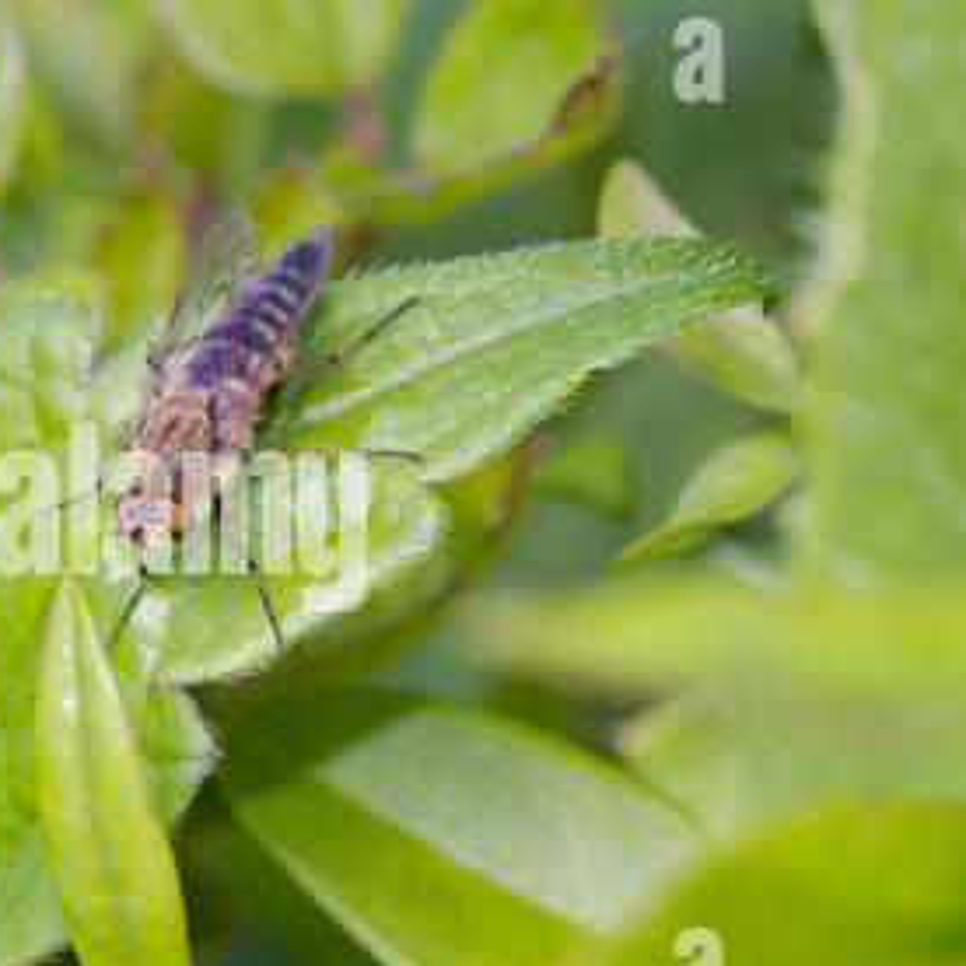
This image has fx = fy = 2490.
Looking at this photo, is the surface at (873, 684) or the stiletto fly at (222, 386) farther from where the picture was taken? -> The stiletto fly at (222, 386)
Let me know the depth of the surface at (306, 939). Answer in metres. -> 0.076 m
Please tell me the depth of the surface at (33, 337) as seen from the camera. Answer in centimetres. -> 5.9 cm
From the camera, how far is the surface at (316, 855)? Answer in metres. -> 0.059 m
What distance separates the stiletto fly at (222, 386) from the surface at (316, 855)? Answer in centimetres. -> 1.5 cm
